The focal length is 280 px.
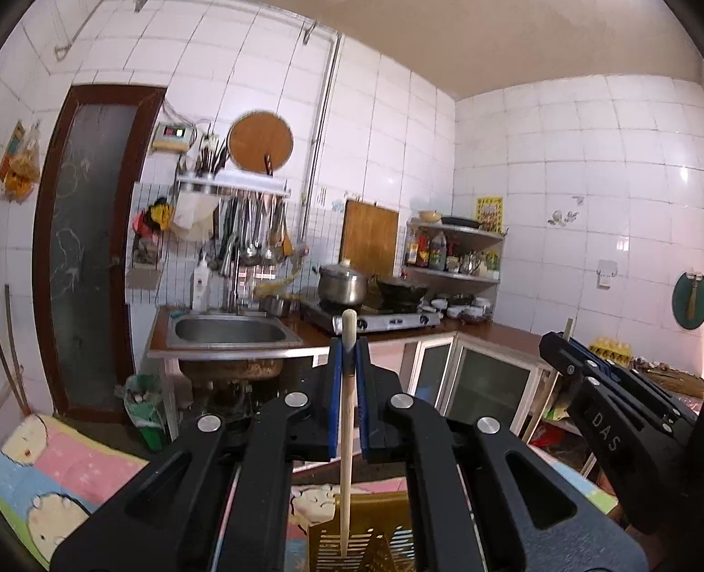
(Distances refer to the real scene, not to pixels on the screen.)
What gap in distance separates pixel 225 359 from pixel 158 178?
955 millimetres

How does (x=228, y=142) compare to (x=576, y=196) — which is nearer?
(x=228, y=142)

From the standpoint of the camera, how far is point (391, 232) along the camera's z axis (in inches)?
74.47

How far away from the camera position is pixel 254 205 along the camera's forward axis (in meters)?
1.311

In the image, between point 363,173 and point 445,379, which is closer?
point 445,379

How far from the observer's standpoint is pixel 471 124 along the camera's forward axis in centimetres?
203.7

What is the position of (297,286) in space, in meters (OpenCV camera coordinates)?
(-0.304, 0.003, 1.551)

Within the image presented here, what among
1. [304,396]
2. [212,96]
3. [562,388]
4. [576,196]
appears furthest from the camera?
[576,196]

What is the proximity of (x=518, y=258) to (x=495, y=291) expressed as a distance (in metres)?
0.307

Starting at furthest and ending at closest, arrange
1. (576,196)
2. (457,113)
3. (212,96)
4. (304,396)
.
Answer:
1. (457,113)
2. (576,196)
3. (212,96)
4. (304,396)

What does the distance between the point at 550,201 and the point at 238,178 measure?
1983mm

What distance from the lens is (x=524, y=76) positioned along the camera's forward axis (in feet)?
4.625

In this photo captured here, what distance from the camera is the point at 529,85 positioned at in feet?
4.884

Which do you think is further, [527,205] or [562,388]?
[527,205]

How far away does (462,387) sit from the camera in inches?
59.21

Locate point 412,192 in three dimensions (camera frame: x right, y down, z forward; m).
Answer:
(0.452, -0.695, 1.982)

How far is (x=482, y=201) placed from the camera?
2014mm

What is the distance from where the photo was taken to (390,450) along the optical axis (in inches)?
2.58

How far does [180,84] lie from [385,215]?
1.544m

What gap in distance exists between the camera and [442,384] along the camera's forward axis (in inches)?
62.29

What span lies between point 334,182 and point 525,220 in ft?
4.530

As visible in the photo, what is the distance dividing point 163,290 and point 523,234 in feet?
7.509

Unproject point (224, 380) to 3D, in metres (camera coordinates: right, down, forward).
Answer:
(-0.485, 0.363, 0.943)
